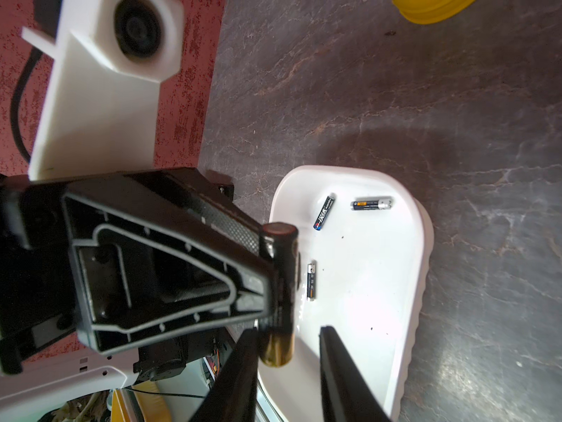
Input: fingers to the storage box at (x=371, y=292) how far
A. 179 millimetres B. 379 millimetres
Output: A
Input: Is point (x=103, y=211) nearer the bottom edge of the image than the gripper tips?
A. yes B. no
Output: B
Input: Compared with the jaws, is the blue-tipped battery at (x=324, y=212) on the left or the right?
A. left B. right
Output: B
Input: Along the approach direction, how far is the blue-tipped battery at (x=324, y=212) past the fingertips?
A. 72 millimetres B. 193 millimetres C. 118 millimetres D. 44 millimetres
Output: B
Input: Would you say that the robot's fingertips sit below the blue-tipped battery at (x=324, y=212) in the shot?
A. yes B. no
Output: A
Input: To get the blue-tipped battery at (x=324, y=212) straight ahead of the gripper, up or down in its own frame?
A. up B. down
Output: B
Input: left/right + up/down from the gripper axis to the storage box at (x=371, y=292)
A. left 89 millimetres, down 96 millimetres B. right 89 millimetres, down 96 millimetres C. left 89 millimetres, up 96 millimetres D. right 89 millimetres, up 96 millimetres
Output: B
